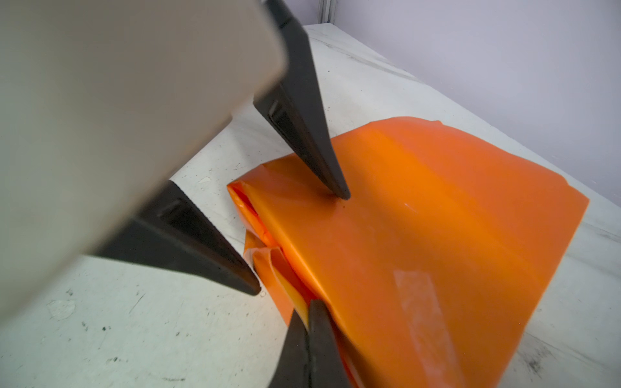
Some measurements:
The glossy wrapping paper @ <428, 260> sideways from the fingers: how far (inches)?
2.5in to the right, roughly.
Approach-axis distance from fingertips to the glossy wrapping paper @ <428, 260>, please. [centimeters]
It's 2.5cm.
